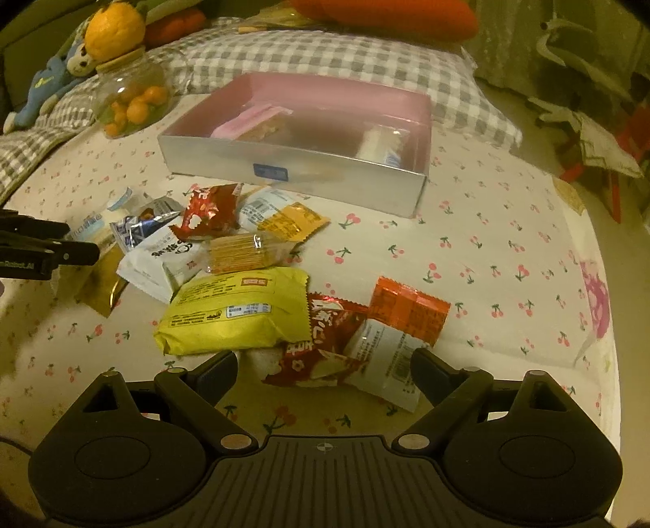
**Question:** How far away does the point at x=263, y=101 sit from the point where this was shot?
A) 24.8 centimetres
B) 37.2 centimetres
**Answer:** B)

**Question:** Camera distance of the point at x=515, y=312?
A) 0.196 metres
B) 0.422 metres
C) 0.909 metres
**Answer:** A)

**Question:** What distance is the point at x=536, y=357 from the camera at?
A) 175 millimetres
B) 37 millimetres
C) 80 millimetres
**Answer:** A)

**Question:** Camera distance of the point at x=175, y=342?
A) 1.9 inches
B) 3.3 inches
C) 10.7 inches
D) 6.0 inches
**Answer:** D)

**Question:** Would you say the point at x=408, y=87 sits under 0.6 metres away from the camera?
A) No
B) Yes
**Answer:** B)

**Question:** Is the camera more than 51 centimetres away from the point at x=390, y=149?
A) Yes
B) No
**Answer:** B)

